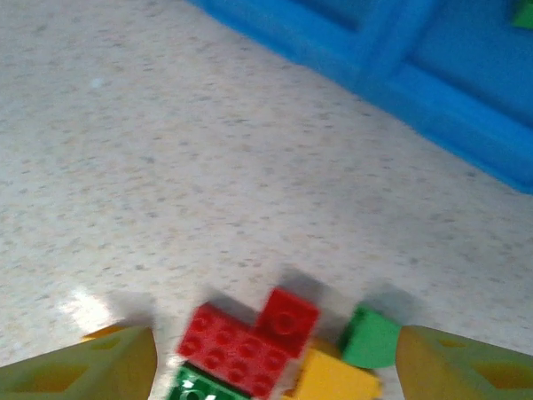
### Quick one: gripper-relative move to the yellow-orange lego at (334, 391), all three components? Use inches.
right by 1.3, then down by 3.8, then forward by 2.3

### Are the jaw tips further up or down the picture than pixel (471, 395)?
up

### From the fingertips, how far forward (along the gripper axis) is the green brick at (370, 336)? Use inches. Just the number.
2.9

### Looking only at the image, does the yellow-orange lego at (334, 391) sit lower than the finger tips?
yes

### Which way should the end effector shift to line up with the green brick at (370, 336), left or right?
right

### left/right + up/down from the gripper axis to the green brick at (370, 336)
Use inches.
right by 2.1, then down by 2.8

